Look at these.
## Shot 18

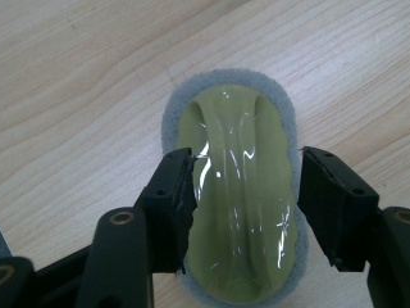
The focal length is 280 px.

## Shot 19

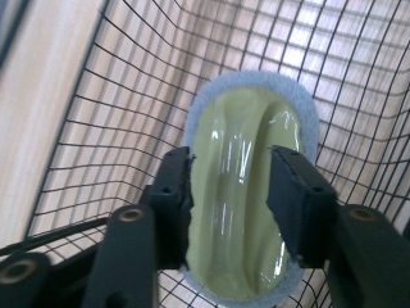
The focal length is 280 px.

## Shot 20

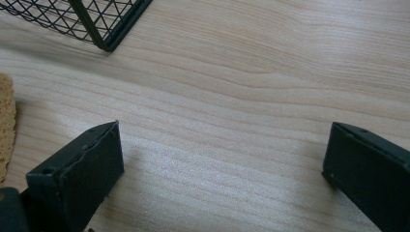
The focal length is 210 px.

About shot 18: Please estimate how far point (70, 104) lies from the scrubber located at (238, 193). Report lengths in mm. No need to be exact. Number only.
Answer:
130
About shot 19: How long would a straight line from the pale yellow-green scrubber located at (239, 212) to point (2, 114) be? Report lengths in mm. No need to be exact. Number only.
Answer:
259
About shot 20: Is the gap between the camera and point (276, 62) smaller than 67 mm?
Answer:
No.
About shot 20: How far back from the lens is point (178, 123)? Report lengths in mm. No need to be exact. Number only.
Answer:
107
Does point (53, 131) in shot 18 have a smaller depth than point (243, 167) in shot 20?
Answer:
No.
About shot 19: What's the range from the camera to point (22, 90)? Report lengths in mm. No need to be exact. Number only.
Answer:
255
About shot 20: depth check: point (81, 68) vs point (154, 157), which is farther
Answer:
point (81, 68)
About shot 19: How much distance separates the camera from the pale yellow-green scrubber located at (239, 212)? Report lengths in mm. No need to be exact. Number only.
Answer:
125
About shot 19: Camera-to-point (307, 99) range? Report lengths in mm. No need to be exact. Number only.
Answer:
148
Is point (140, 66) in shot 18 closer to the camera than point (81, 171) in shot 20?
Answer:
No.
